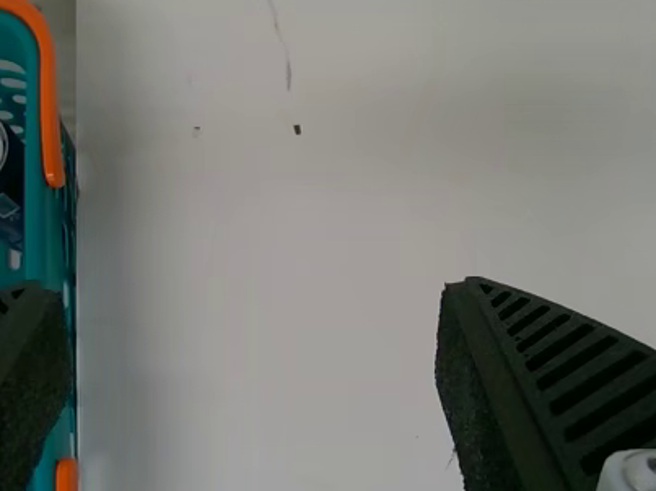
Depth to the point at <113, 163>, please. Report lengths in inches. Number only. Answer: 14.0
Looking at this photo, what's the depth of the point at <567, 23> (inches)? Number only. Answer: 15.6
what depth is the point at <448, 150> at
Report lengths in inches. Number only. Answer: 14.6
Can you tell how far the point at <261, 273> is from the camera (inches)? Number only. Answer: 13.6
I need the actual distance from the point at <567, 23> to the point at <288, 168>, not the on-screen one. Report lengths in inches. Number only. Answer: 7.8
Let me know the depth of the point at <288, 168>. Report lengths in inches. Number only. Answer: 14.2
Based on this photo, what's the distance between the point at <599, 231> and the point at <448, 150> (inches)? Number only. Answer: 3.8
